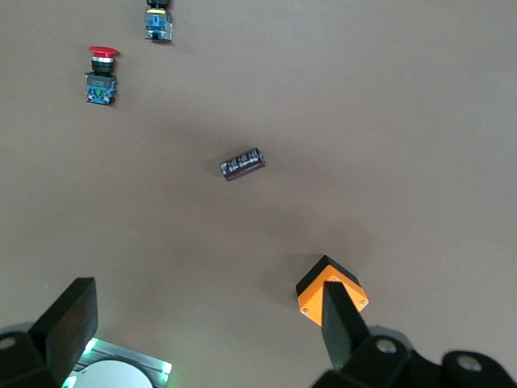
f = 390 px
<question>How far must the fingertips go to be at the red button at (102, 75)? No need to be exact.</question>
<answer>45 centimeters</answer>
<question>Could you estimate how far the green button at (157, 9) is from the fingertips of the gripper? No need to be exact.</question>
<answer>43 centimeters</answer>
<question>What is the projected distance from the fingertips to the black component at (243, 164) along the approach direction? No need to be exact.</question>
<answer>40 centimeters</answer>
<question>Measure the sideways offset of the black component at (243, 164) from the jaws. No need to be exact.</question>
<answer>right 2 centimeters</answer>
